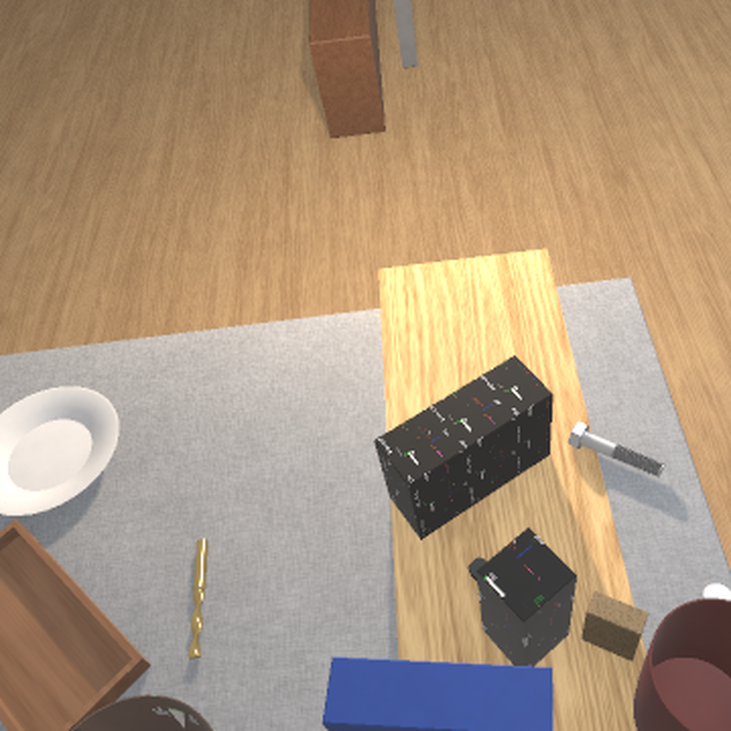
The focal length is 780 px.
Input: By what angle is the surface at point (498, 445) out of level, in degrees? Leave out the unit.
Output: 90
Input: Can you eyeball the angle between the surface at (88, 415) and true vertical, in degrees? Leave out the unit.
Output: 67
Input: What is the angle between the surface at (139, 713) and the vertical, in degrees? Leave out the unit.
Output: 12
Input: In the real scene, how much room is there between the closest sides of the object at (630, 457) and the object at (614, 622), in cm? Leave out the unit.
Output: 15.2
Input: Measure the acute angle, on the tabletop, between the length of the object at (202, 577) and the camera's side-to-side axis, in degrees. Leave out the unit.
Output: 86
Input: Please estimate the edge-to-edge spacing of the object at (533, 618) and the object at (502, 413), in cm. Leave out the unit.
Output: 9.8
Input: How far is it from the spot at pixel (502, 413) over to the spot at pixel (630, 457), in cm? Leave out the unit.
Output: 15.0
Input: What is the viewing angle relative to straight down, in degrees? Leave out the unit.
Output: 39
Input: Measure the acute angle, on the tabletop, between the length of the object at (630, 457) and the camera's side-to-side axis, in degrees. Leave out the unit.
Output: 34
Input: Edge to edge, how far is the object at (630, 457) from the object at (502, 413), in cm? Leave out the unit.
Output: 1.9
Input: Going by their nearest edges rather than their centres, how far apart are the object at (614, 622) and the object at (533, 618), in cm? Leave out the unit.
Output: 1.1
